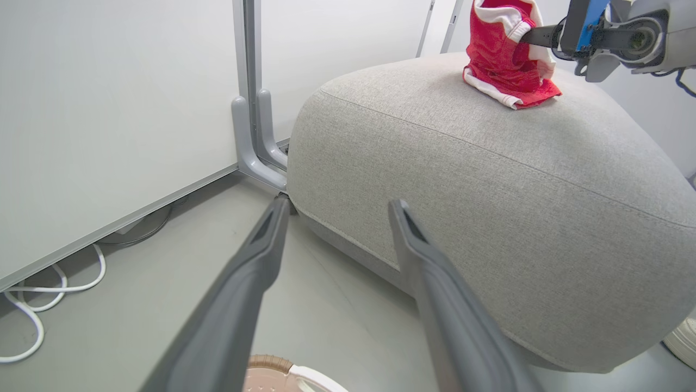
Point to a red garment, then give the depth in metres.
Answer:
(503, 65), 0.356 metres

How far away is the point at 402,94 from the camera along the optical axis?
1.223ft

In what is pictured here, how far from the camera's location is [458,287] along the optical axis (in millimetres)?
60

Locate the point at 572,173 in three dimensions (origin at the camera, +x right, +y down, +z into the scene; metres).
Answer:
(0.234, -0.014, 0.268)

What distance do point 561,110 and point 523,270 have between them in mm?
236

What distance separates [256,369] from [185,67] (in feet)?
1.577

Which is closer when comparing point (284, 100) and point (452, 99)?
point (452, 99)

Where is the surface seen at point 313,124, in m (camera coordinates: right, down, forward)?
(-0.051, -0.098, 0.411)

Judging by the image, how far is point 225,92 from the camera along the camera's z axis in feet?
1.804

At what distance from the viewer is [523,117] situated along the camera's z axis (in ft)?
1.085

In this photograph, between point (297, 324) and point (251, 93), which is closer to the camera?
point (297, 324)

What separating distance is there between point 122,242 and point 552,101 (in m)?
0.791

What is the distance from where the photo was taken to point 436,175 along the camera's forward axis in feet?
1.048

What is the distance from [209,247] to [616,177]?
2.094 ft

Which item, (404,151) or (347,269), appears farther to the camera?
(347,269)

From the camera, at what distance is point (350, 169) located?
1.264 ft

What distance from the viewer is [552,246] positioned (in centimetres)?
27.1

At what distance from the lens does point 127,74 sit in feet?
1.280
